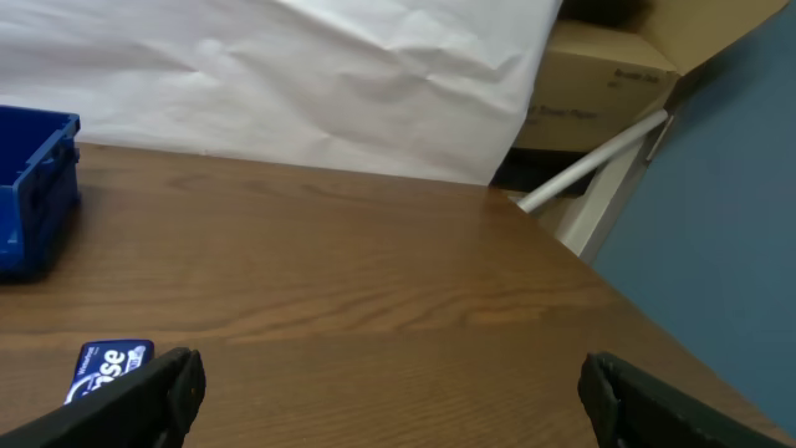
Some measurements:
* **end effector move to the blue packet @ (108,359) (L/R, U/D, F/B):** 18cm to the left, then 11cm down, then 10cm forward
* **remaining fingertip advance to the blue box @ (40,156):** 22cm
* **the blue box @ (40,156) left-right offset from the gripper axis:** 27cm to the left
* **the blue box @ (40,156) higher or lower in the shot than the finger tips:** higher
